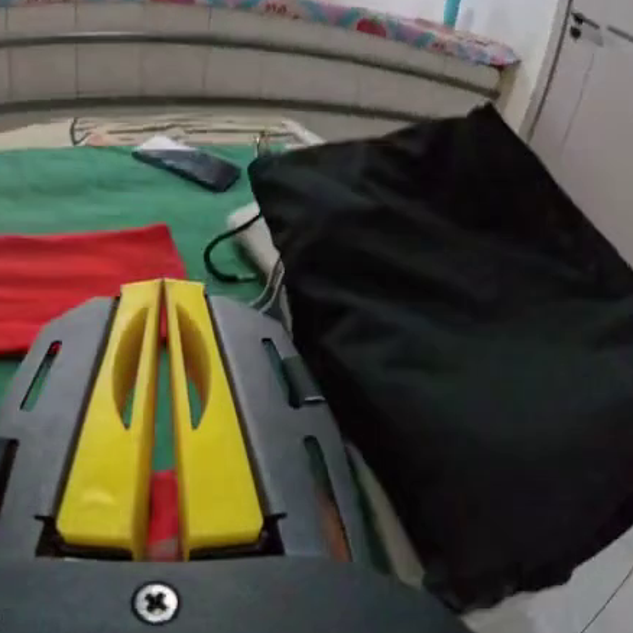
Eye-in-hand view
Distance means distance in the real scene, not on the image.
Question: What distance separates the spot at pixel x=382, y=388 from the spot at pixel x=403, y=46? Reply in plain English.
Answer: Straight-line distance, the spot at pixel x=382, y=388 to the spot at pixel x=403, y=46: 167.5 cm.

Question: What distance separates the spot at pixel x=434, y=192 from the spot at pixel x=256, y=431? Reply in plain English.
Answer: Straight-line distance, the spot at pixel x=434, y=192 to the spot at pixel x=256, y=431: 31.9 cm.

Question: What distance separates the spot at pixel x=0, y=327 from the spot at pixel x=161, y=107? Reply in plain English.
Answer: Straight-line distance, the spot at pixel x=0, y=327 to the spot at pixel x=161, y=107: 120.1 cm.

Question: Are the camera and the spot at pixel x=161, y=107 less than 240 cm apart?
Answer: yep

